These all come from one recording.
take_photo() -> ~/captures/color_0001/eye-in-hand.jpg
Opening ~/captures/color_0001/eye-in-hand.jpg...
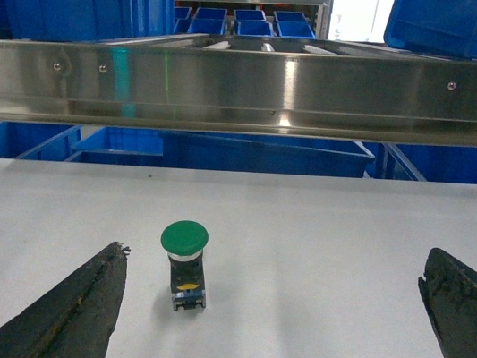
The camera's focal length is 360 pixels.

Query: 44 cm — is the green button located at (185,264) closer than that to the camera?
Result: yes
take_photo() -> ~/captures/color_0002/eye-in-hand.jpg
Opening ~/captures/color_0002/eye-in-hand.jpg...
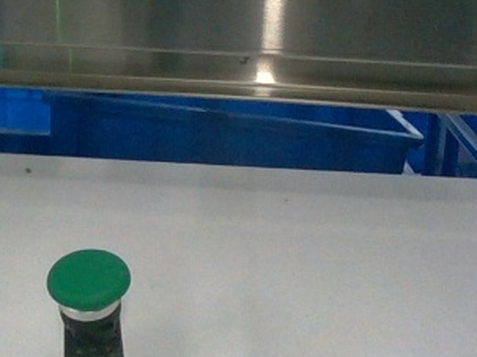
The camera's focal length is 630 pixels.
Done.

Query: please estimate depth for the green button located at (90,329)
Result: roughly 28.2 cm
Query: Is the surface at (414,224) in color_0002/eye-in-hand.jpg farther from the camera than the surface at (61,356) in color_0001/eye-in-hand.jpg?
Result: yes
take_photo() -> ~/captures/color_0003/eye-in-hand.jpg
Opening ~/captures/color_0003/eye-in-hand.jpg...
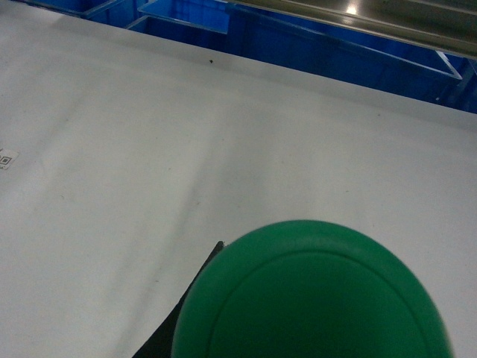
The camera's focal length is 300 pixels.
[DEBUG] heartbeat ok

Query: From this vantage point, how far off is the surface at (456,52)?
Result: roughly 29.2 cm
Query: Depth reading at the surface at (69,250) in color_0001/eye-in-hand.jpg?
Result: roughly 37.9 cm
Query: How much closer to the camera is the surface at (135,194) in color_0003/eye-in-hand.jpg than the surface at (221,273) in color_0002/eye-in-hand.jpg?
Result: 16.5 cm
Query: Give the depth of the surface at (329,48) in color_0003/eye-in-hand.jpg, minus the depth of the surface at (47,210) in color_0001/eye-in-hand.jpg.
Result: 13.9 cm
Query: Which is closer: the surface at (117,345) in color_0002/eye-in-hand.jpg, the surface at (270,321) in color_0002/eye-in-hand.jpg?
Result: the surface at (117,345) in color_0002/eye-in-hand.jpg
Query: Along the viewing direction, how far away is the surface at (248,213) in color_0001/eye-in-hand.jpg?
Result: roughly 44.2 cm
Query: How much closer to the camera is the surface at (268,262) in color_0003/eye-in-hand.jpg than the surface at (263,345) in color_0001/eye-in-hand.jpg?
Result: 22.1 cm
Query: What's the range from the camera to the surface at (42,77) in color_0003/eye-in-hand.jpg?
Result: roughly 31.9 cm
